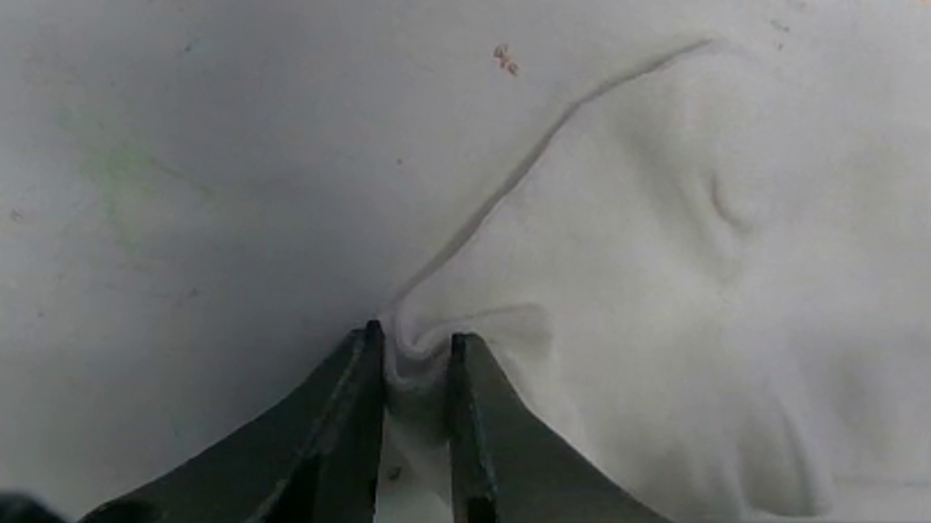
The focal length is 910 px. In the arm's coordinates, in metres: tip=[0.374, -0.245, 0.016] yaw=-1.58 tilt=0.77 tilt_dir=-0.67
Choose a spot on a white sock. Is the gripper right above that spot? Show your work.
White sock: at (761, 293)
Going straight down, the gripper lands at: (406, 345)
Gap right in the picture ≈ 0.083 m
Gap up in the picture ≈ -0.004 m
Picture right, in the arm's axes = (cos(yaw), sin(yaw)) = (cos(-1.58), sin(-1.58)) = (-0.009, -1.000)
Picture up, in the arm's axes = (-sin(yaw), cos(yaw)) = (1.000, -0.009)
Move = gap right * picture right + gap up * picture up = 0.083 * (-0.009, -1.000) + (-0.004) * (1.000, -0.009) = (-0.005, -0.083) m
Target = tip + move = (0.374, -0.245) + (-0.005, -0.083) = (0.369, -0.328) m
Distance to move = sqrt((-0.005)^2 + (-0.083)^2) = 0.083 m
Lined up (within 0.02 m)? 0.083 >= 0.02, so no
